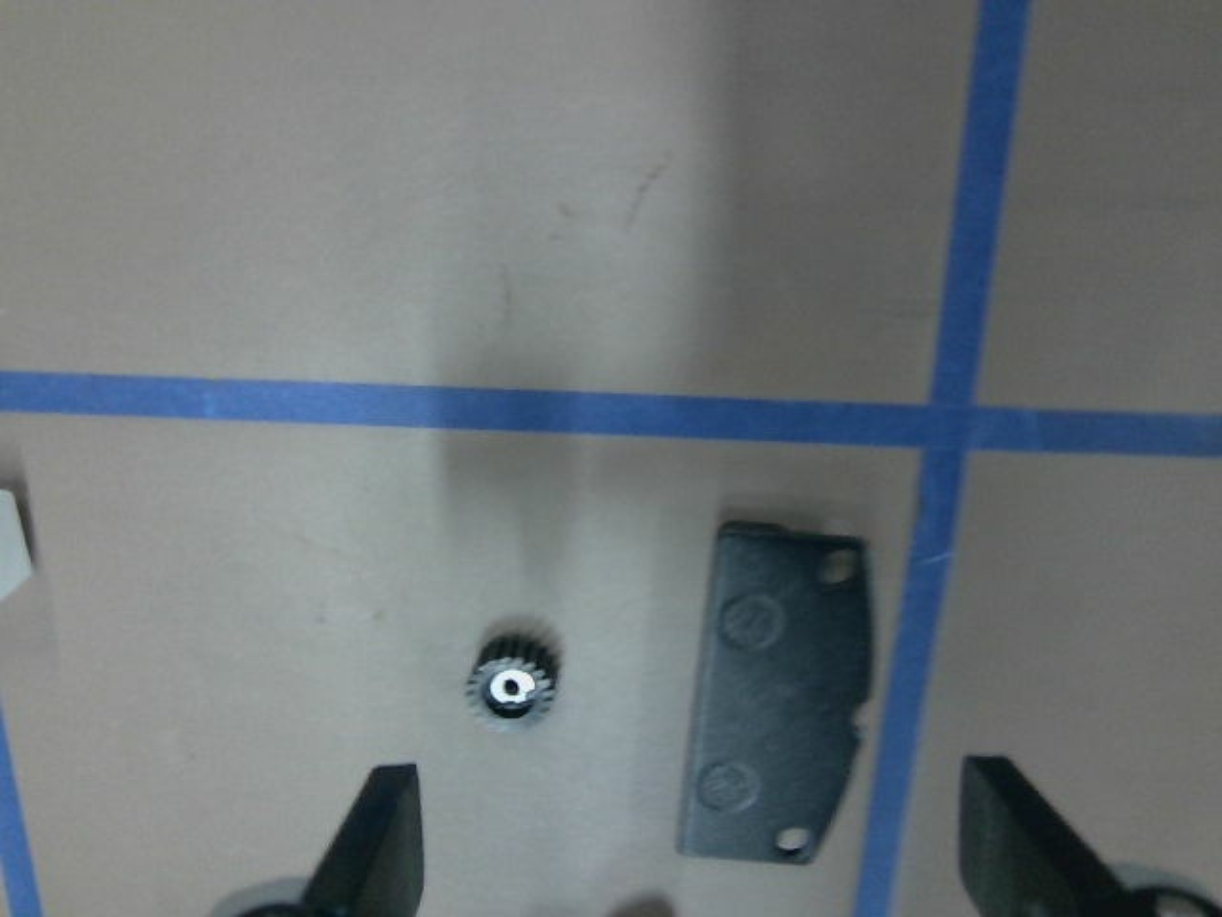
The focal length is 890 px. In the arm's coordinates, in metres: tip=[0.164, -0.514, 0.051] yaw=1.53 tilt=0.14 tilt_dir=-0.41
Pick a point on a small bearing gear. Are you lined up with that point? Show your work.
Small bearing gear: pixel (510, 686)
Going straight down, the gripper lands at: (680, 634)
Error right in the image ≈ -0.042 m
Error up in the image ≈ -0.011 m
Image right, in the arm's axes = (cos(yaw), sin(yaw)) = (cos(1.53), sin(1.53)) = (0.041, 0.999)
Image up, in the arm's axes = (-sin(yaw), cos(yaw)) = (-0.999, 0.041)
Move = error right × image right + error up × image up = -0.042 × (0.041, 0.999) + (-0.011) × (-0.999, 0.041) = (0.009, -0.042) m
Goal = tip + move = (0.164, -0.514) + (0.009, -0.042) = (0.173, -0.556) m
Length of the move = √(0.009² + (-0.042)²) = 0.043 m
Lined up (within 0.02 m)? 0.043 ≥ 0.02, so no
